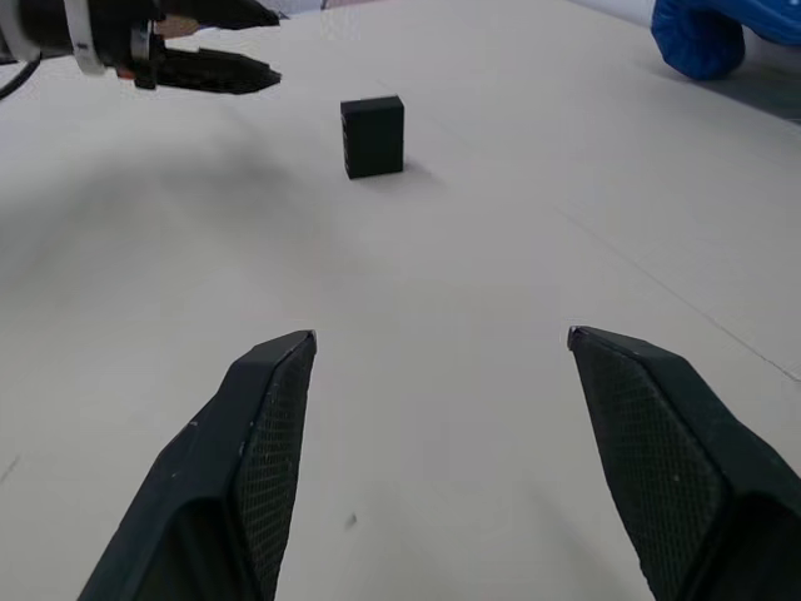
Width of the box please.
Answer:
roughly 4.4 cm
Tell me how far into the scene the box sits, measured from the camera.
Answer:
Roughly 35.7 cm from the viewpoint.
